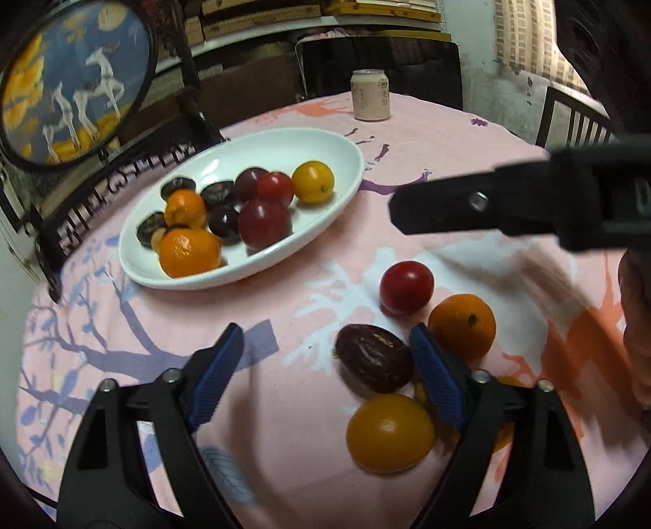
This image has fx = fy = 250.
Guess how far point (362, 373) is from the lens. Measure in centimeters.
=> 10.0 centimeters
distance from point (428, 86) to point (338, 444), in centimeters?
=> 198.5 centimeters
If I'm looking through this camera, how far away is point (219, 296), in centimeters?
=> 16.7 centimeters
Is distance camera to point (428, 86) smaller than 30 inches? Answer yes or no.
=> No
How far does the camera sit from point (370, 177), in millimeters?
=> 246 millimeters
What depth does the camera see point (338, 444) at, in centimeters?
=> 9.6 centimeters
